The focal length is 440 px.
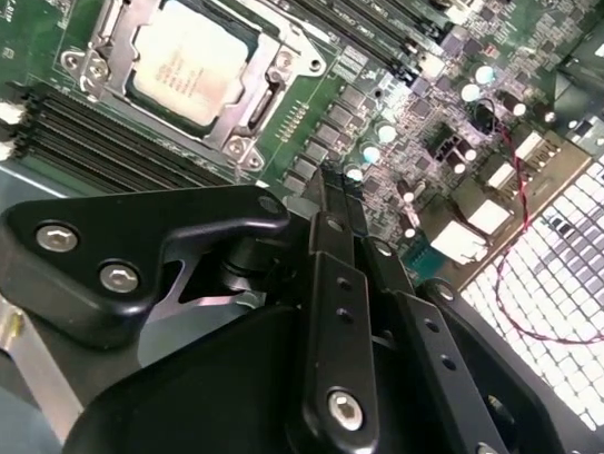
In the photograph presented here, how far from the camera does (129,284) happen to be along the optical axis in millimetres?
71

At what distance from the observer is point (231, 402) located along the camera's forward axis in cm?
6.4

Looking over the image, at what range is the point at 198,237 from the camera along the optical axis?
93 mm

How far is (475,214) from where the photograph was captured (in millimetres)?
208

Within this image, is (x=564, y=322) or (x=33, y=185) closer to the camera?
(x=564, y=322)

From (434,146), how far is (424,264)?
0.07 m

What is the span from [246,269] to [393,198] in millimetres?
140

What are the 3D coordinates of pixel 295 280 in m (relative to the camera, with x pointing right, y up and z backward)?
(-0.002, -0.012, -0.101)

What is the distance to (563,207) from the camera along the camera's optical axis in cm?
18.9

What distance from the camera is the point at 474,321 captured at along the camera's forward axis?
0.11 meters

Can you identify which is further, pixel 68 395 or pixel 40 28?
pixel 40 28

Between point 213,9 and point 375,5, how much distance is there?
68 mm

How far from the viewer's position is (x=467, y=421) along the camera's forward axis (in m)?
0.07

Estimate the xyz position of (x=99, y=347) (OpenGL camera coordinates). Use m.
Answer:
(-0.033, -0.020, -0.071)

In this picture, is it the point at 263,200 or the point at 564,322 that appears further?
the point at 564,322

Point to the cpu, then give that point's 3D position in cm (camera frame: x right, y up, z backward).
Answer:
[184,52], at (-5.0, 7.4, -18.7)

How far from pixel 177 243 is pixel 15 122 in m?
0.15

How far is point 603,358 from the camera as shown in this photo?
0.14 m
